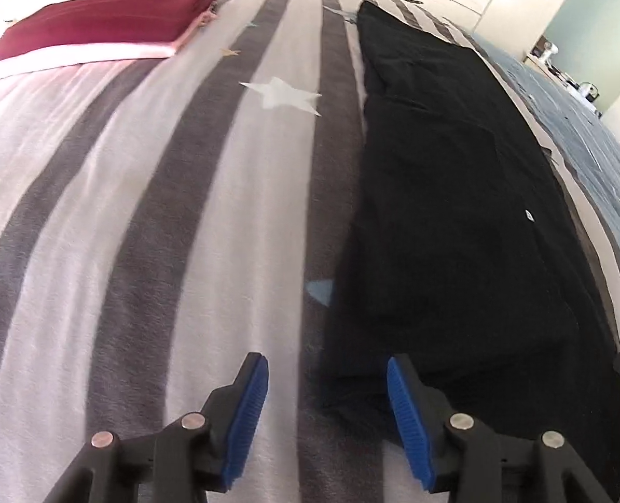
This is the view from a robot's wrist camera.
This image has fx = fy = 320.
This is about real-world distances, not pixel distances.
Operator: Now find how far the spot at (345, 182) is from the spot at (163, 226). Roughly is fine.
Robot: 0.11 m
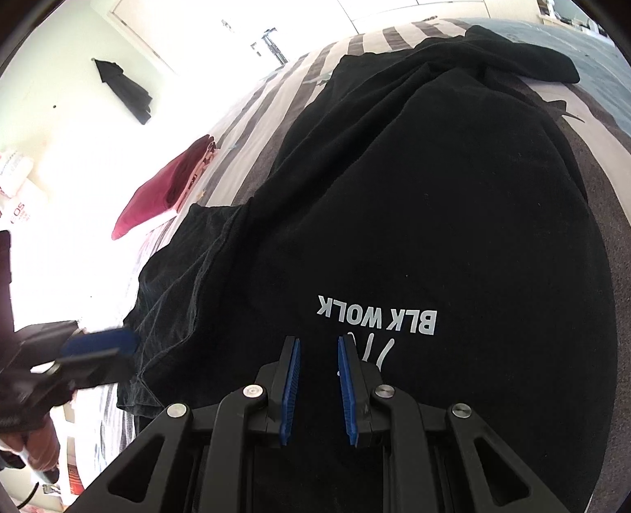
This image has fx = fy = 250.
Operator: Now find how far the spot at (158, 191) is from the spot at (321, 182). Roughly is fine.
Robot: 0.37 m
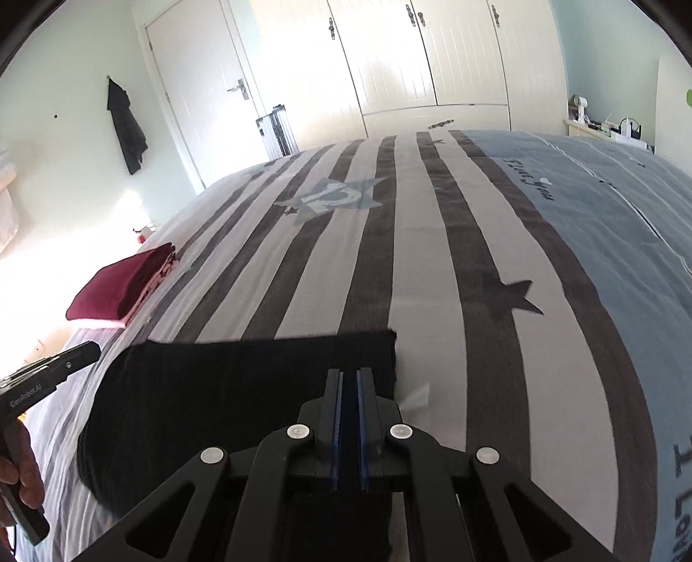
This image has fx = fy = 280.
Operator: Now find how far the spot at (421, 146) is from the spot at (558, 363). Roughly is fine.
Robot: 0.61 m
